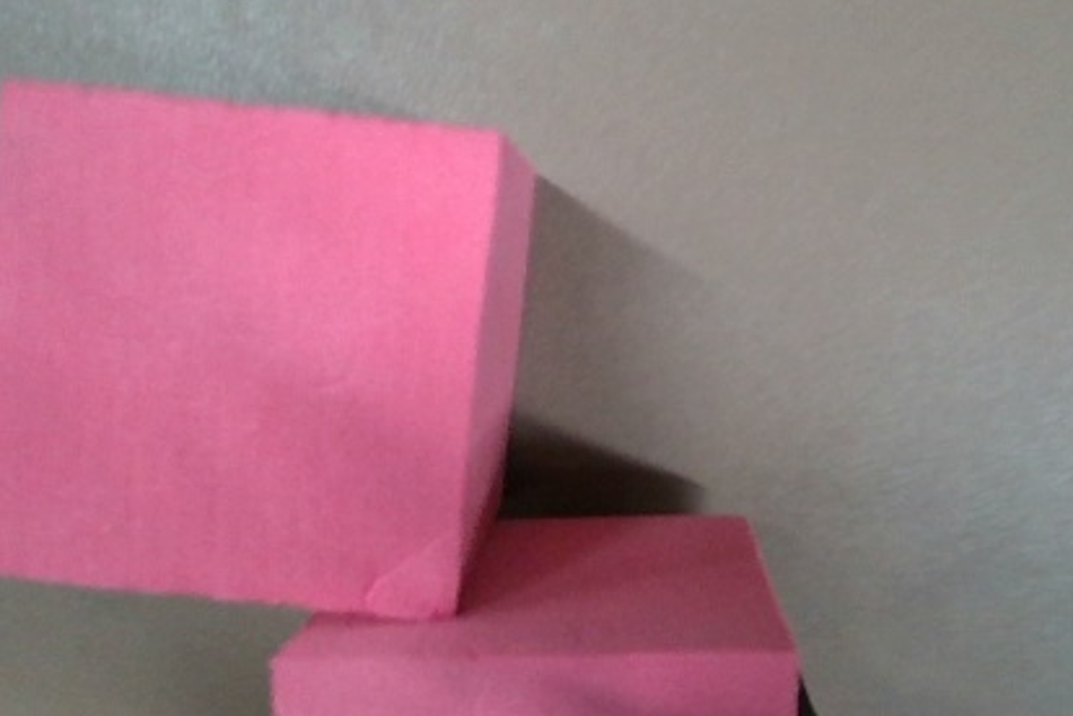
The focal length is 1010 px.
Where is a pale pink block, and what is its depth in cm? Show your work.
Location: (250, 322)
Edges: (219, 599), (270, 111)
Size in pixels = √((270 - 219)² + (599 - 111)²) = 491 px
Physical size ≈ 5.8 cm
Depth = focal length · physical size / size in pixels = 1010 · 5.8 / 491 = 11.9 cm
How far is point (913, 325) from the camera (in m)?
0.18
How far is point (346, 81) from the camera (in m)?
0.17
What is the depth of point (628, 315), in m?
0.18
